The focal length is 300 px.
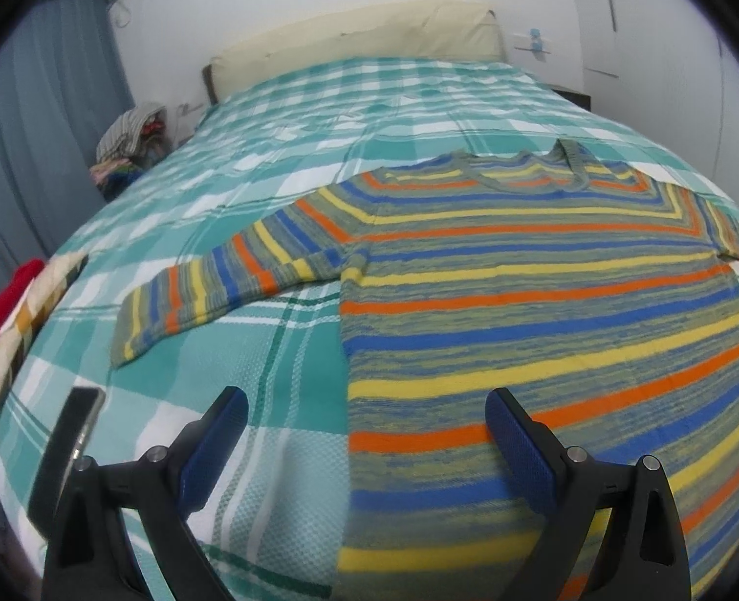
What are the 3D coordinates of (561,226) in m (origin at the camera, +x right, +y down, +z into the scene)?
(0.162, -0.063, 0.213)

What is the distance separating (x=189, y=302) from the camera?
0.226m

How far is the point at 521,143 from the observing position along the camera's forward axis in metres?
0.344

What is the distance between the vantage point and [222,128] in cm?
116.9

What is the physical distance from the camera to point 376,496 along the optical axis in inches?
4.23

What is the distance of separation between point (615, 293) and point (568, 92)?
1.615m

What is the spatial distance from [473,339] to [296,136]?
651 millimetres

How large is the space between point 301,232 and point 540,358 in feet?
0.728

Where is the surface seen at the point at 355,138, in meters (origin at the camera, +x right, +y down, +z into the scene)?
(-0.024, -0.285, 0.479)

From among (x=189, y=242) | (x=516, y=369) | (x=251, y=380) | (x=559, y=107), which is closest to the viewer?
(x=516, y=369)

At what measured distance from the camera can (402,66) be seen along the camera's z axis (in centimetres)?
107.9

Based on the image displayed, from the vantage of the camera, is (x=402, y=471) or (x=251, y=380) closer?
(x=402, y=471)

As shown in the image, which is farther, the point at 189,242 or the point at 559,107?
the point at 559,107

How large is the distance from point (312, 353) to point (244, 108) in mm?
1553

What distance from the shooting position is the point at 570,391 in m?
0.120

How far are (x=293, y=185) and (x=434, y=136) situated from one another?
226mm

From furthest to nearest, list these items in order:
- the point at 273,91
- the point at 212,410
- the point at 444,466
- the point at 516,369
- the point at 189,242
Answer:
the point at 273,91, the point at 189,242, the point at 516,369, the point at 444,466, the point at 212,410

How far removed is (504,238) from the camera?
212mm

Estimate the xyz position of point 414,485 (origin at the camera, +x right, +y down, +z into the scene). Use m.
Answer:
(0.019, 0.077, 0.108)

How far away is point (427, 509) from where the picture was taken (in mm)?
99

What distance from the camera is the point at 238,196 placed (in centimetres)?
37.7

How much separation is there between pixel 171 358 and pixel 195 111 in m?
2.187

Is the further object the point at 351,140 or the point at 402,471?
the point at 351,140
